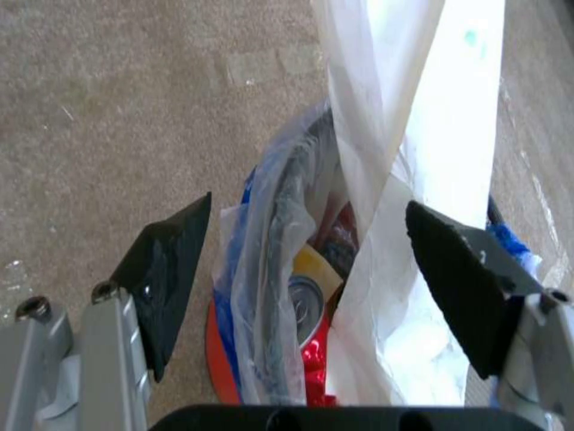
The distance from the camera to the spot at pixel [130, 27] is 0.425 m.
Of the spot at pixel [49, 219] and the spot at pixel [284, 107], the shallower in depth is the spot at pixel [49, 219].
The range from the camera to the spot at pixel [37, 279] is 0.326 m.
Looking through the camera, the spot at pixel [524, 100] is about 1.019 m away.
The spot at pixel [73, 258] has a depth from the camera of 0.342 m.
Between the spot at pixel [37, 279] and the spot at pixel [130, 27], the distance is 0.282 m.
